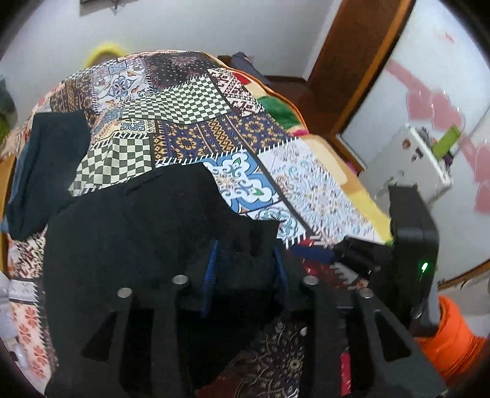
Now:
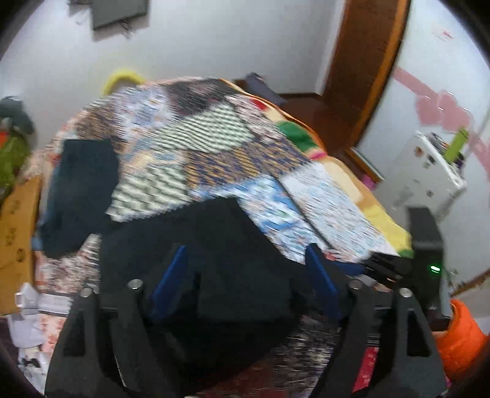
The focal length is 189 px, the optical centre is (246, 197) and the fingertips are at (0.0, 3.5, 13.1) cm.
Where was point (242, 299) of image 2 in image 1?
[206, 287]
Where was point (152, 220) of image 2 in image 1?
[110, 195]
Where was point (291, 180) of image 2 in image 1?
[270, 157]
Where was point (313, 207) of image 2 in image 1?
[292, 186]
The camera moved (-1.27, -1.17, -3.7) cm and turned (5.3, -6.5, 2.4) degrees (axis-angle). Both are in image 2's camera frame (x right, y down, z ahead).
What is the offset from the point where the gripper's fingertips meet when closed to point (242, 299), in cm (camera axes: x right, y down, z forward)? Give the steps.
Same point in image 1: (206, 287)
Lens distortion: too large to triangulate
Estimated depth ≈ 19.6 cm
Right of the camera ≈ -0.4 cm
Down from the camera ≈ 11.9 cm
Offset = (right, down, depth) - fingertips = (-0.4, 11.9, 19.6) - (0.0, 3.5, 13.1) = (-0.4, 8.4, 6.5) cm
Would closing now pinch that exact spot? no
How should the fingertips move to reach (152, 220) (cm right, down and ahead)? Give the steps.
Same point in image 1: (110, 195)
Lens distortion: too large to triangulate
Estimated depth ≈ 24.9 cm
Right of the camera ≈ -13.5 cm
Down from the camera ≈ 3.4 cm
Offset = (right, down, depth) - fingertips = (-13.5, 3.4, 24.9) - (0.0, 3.5, 13.1) = (-13.5, -0.1, 11.8) cm
Would closing now pinch that exact spot? no
